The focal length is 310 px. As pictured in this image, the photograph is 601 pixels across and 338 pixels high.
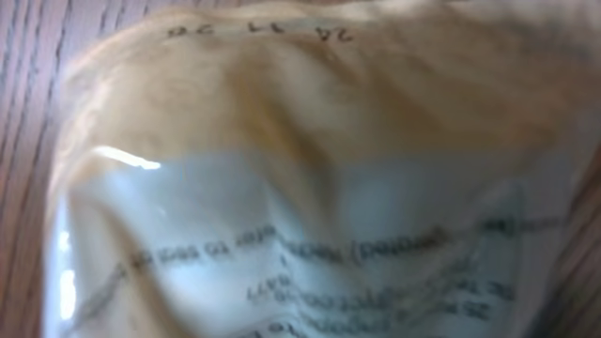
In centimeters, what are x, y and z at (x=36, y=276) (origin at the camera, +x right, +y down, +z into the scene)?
(-8.6, 3.5, 9.7)

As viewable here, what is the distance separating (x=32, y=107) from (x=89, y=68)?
0.068 feet

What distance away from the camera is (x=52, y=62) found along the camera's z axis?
8.2 centimetres

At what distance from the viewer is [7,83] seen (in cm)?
8.3

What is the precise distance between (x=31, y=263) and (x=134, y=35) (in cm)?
7.9

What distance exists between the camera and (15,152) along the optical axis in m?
0.087

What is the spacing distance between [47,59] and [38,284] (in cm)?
7.1

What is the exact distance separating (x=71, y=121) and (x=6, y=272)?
0.186 feet

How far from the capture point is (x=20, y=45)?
3.17 inches

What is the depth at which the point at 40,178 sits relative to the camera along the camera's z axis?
0.293 feet

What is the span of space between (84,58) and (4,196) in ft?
0.163

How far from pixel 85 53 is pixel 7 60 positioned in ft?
0.069

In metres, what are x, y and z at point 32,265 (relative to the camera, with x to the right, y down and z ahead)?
(-0.086, 0.031, 0.096)

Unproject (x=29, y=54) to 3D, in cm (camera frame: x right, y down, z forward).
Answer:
(-7.3, -3.1, 8.1)

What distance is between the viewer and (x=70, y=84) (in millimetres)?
83

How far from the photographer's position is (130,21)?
7.9cm

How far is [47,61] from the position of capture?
0.268ft

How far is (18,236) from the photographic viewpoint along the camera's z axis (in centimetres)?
9.4
